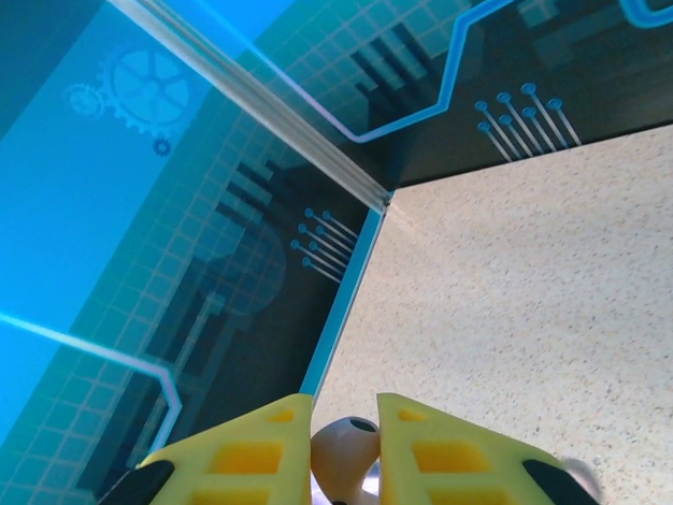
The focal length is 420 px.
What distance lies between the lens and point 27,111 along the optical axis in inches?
23.21

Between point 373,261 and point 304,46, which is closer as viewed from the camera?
point 304,46

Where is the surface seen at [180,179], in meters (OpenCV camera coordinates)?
(-0.264, -0.122, 0.711)

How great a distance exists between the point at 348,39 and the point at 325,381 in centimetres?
56.9

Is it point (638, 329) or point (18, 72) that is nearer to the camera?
point (638, 329)

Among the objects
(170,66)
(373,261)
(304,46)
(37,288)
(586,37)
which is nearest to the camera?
(586,37)

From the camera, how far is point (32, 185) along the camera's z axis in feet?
1.927

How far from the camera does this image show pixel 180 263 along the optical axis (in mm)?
703

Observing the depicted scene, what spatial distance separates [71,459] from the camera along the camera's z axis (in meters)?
0.593

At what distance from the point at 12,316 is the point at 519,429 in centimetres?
66.5

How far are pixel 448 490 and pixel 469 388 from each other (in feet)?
1.761

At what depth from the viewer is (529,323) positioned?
53.2 cm

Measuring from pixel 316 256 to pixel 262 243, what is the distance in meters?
0.125

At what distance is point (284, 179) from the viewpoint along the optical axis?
0.832 meters

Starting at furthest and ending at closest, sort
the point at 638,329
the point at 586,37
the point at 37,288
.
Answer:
1. the point at 37,288
2. the point at 586,37
3. the point at 638,329

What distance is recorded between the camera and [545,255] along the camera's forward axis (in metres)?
0.565

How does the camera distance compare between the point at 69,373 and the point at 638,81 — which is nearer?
the point at 638,81

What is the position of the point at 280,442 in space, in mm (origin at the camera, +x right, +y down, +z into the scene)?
(-9, 32, 70)

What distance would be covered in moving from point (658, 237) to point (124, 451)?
0.778m

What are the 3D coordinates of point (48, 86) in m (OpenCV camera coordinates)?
(-0.414, -0.239, 0.606)

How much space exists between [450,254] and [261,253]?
34.4cm

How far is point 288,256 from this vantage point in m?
0.828

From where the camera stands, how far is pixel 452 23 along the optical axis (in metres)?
0.526
